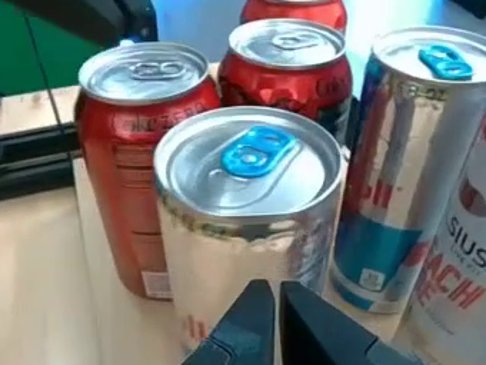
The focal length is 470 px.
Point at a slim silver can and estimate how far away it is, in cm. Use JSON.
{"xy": [438, 66], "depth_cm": 16.9}
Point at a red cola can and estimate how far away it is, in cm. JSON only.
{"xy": [286, 69], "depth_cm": 19.4}
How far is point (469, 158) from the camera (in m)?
0.146
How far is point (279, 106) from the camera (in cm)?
19.8
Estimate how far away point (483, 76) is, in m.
0.163
